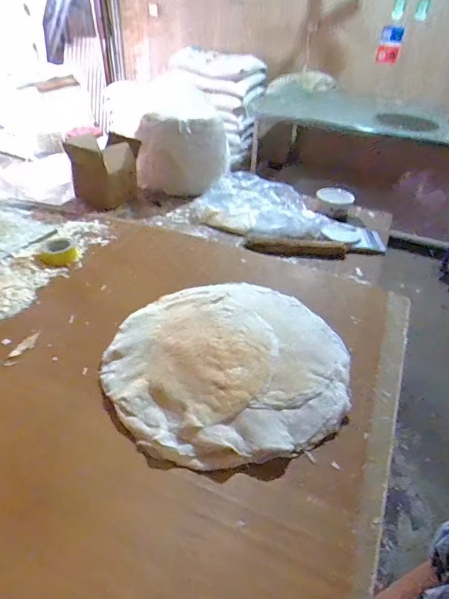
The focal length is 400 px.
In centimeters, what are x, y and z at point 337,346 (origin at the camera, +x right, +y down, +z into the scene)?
(26.5, 11.0, 93.8)

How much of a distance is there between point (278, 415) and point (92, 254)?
783 millimetres

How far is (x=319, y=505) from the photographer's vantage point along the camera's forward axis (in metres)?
0.666

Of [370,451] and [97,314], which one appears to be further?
[97,314]

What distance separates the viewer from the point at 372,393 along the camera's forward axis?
859mm

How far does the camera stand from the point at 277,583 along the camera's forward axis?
586 mm

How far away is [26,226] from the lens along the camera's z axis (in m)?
1.368

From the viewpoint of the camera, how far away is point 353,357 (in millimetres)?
918

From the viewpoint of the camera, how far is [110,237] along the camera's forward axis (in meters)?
1.327

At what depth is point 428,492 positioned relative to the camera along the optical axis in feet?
2.275

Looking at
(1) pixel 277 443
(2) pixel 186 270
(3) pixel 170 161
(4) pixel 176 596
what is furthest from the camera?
(3) pixel 170 161

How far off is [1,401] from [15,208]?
40.34 inches

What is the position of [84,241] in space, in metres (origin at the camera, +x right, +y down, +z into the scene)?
(-0.458, -0.191, 1.307)

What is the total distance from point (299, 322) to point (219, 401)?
0.319 m

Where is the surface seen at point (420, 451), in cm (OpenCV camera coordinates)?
(35.9, 27.8, 73.3)

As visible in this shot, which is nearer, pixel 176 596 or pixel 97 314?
pixel 176 596

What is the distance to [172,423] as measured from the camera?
0.736 meters

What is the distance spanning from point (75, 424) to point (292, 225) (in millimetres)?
1006

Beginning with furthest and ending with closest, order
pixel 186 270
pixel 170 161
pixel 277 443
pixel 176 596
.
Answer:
pixel 170 161 → pixel 186 270 → pixel 277 443 → pixel 176 596

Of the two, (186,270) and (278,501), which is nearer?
(278,501)

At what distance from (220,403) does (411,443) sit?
368 millimetres

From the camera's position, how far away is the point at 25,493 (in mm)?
638

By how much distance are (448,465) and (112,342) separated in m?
0.701
